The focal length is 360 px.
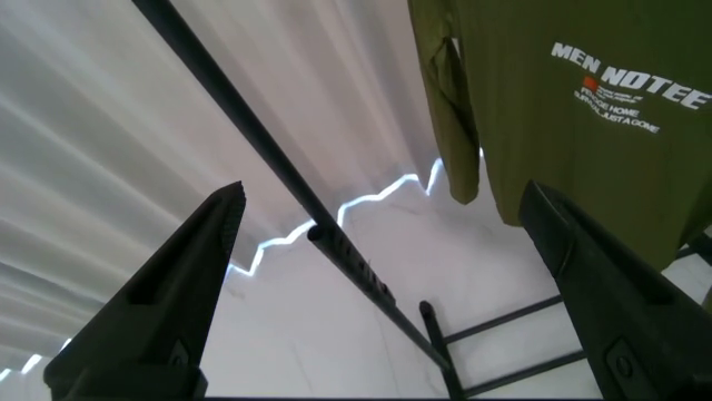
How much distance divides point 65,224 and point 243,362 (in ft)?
2.37

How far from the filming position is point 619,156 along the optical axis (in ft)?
1.31

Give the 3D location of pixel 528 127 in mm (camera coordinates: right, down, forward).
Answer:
(222, -94, 452)

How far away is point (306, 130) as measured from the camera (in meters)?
1.17

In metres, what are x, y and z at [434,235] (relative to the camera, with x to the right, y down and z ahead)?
(0.283, 0.116, 1.251)

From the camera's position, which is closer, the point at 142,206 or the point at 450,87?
the point at 450,87

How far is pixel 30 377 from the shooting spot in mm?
1633

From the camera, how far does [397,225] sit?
4.403 ft

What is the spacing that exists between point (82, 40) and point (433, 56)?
0.81m

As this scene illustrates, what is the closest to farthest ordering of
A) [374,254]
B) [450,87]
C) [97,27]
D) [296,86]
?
[450,87] < [97,27] < [296,86] < [374,254]

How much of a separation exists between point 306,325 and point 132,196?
27.37 inches

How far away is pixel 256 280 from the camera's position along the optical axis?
4.769 ft

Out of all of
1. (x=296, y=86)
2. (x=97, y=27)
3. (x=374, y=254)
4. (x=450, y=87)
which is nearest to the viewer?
(x=450, y=87)

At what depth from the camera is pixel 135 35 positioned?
0.83 m

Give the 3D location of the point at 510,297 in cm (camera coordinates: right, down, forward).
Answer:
(45.0, 27.4, 102.8)

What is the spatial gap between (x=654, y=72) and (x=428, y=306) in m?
0.89

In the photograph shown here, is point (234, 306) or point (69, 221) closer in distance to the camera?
point (69, 221)

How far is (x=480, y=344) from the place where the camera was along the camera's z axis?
0.99 metres

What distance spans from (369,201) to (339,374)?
0.66 meters

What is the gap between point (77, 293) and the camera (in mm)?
1316

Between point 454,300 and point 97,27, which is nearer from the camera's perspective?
point 97,27

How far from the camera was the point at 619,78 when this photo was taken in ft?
1.10

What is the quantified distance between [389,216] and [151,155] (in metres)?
0.83
